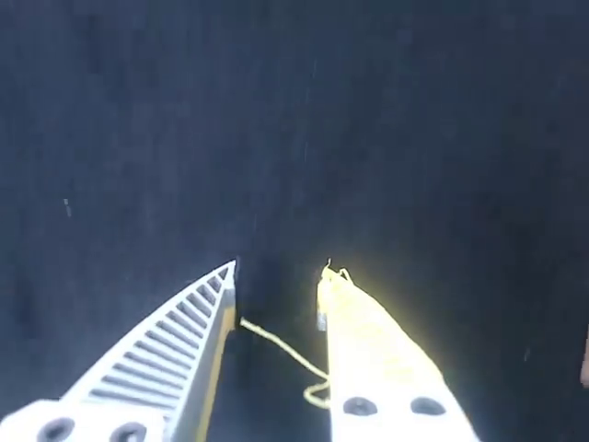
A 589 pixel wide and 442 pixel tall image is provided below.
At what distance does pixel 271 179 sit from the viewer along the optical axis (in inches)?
5.79

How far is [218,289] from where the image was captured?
0.391 feet

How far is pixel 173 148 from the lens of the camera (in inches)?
5.90

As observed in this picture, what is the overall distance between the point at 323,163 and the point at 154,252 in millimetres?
65

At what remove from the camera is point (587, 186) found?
5.76 inches

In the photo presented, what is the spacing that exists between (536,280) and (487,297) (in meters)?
0.018

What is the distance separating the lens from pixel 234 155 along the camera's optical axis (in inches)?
5.88

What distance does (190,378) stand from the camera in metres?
0.086

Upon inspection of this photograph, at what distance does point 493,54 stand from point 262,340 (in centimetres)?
13.3

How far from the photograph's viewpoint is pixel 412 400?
0.258 feet

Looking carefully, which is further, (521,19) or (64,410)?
(521,19)

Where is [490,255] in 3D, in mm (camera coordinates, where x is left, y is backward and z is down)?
(-70, -142, 14)

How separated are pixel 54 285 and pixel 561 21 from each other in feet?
0.675

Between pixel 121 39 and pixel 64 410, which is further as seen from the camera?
pixel 121 39

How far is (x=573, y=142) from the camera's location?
150mm

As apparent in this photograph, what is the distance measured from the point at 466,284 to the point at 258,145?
86 millimetres

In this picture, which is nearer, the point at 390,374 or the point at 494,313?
the point at 390,374

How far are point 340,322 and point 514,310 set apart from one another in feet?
0.235

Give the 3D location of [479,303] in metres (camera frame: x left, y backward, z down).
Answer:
(-0.065, -0.139, 0.029)

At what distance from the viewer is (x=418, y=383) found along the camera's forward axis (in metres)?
0.083

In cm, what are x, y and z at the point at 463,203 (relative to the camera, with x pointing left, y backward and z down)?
(-6.2, -14.5, -0.4)
